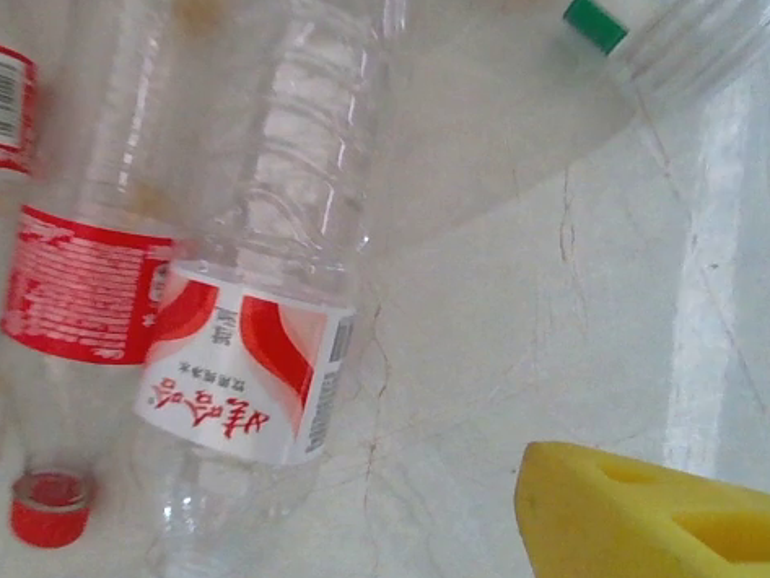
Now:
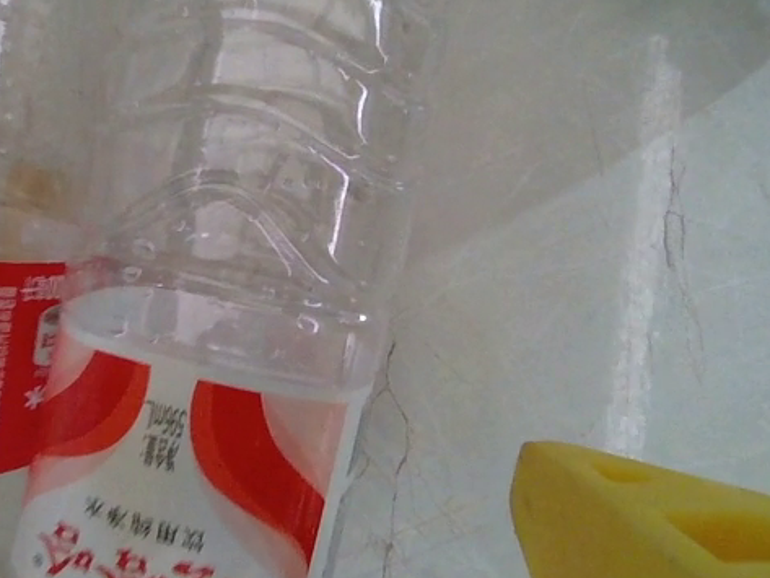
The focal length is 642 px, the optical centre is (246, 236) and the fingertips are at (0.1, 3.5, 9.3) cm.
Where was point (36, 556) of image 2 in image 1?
[150, 398]
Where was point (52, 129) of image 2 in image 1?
[168, 161]
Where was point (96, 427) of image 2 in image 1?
[188, 322]
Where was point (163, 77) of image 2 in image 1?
[233, 132]
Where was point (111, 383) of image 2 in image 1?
[197, 297]
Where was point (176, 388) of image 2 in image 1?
[232, 299]
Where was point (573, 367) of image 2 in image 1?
[499, 327]
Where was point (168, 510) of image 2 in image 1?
[225, 368]
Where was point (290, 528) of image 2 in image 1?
[293, 383]
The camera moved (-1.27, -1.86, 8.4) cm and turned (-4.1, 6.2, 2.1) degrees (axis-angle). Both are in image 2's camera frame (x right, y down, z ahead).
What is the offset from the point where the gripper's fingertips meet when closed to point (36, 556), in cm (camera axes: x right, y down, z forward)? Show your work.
Same point in image 1: (150, 398)
Lens distortion: small
Without the rotation = (150, 398) rotated by (4.1, -6.2, -2.1) degrees = (85, 358)
Shift in y = 358 - 556 = -198 px
Pixels from centre = 358 - 236 = 122 px
Depth = (focal length * move down - pixels from centre * move ahead) / shift = (642 * (-1.86) - 122 * 8.4) / (-198) = (-1194.12 - 1024.8) / (-198) = -2218.92 / (-198) = 11.2 cm
Right of the camera = (x - centre x) * depth / focal length = (36 - 246) * 11.2 / 642 = -3.7 cm
Down from the camera = (y - centre y) * depth / focal length = (556 - 236) * 11.2 / 642 = 5.6 cm
Offset = (right, down, depth) - fingertips = (-3.7, 5.6, 11.2) - (0.1, 3.5, 9.3) = (-3.8, 2.1, 1.9) cm
Is that point where the fingertips would close? no
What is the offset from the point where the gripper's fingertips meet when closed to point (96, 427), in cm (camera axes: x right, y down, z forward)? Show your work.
Same point in image 1: (188, 322)
Lens distortion: small
Without the rotation = (188, 322) rotated by (4.1, -6.2, -2.1) degrees = (120, 280)
Shift in y = 280 - 427 = -147 px
Pixels from centre = 280 - 236 = 44 px
Depth = (focal length * move down - pixels from centre * move ahead) / shift = (642 * (-1.86) - 44 * 8.4) / (-147) = (-1194.12 - 369.6) / (-147) = -1563.72 / (-147) = 10.6 cm
Right of the camera = (x - centre x) * depth / focal length = (96 - 246) * 10.6 / 642 = -2.5 cm
Down from the camera = (y - centre y) * depth / focal length = (427 - 236) * 10.6 / 642 = 3.2 cm
Offset = (right, down, depth) - fingertips = (-2.5, 3.2, 10.6) - (0.1, 3.5, 9.3) = (-2.6, -0.3, 1.3) cm
Is that point where the fingertips would close? maybe
